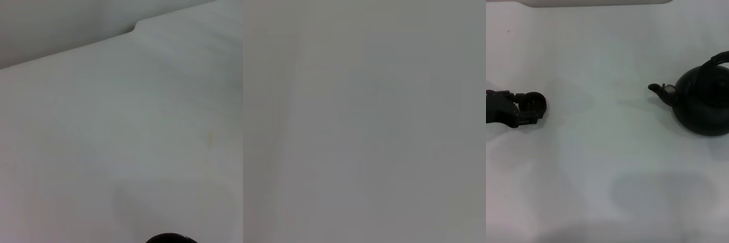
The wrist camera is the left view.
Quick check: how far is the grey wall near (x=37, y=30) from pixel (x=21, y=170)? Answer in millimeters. 235
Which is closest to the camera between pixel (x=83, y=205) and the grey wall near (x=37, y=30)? pixel (x=83, y=205)
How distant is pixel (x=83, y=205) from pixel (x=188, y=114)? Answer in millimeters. 176
